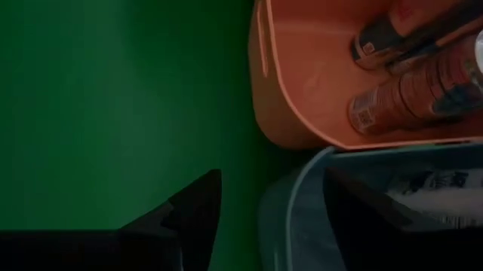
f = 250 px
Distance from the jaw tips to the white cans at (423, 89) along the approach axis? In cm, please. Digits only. 10
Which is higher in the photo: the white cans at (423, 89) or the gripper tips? the white cans at (423, 89)
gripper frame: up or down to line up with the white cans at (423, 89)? up
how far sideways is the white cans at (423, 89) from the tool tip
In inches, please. right by 5
